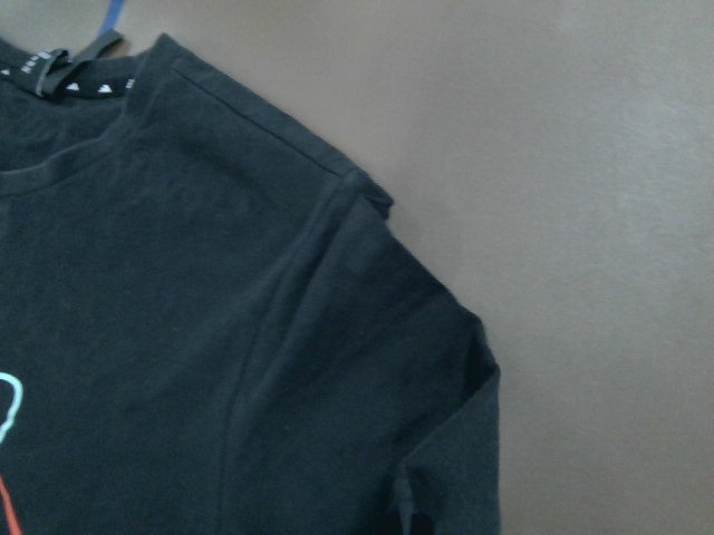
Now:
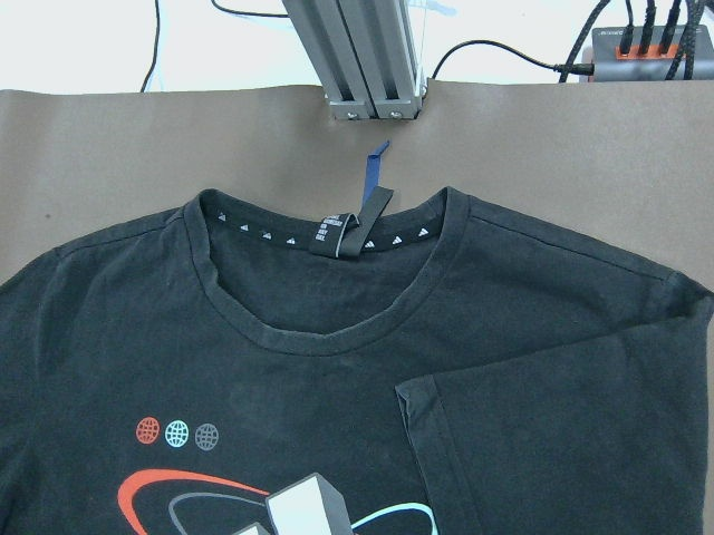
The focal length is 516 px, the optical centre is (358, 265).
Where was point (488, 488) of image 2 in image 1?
[77, 372]
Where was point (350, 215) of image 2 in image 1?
[63, 51]
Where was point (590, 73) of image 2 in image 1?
out of view
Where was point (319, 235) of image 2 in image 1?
[26, 67]
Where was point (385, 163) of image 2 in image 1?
[128, 4]
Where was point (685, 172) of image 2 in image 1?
[426, 65]
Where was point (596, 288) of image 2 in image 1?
[272, 175]
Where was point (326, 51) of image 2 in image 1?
out of view
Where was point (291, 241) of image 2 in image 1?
[6, 71]
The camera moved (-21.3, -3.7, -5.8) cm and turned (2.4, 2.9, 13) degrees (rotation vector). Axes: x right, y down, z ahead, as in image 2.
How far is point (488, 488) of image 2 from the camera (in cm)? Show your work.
Match in image 1: (77, 372)
Lens distortion: small
Corrected for the turn = (77, 372) rotated by (-2.4, -2.9, -13) degrees = (74, 464)
Parallax in x = 74 − 488 = -414 px
Pixels from centre = 74 − 358 = -284 px
Depth = (focal length × move right − pixels from centre × move ahead) / parallax = (516 × (-21.3) − (-284) × (-5.8)) / (-414) = (-10990.8 − 1647.2) / (-414) = -12638 / (-414) = 30.5 cm
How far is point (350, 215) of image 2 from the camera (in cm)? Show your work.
Match in image 1: (63, 51)
Lens distortion: small
Corrected for the turn = (63, 51) rotated by (-2.4, -2.9, -13) degrees = (-8, 145)
Parallax in x = -8 − 350 = -358 px
Pixels from centre = -8 − 358 = -366 px
Depth = (focal length × move right − pixels from centre × move ahead) / parallax = (516 × (-21.3) − (-366) × (-5.8)) / (-358) = (-10990.8 − 2122.8) / (-358) = -13113.6 / (-358) = 36.6 cm
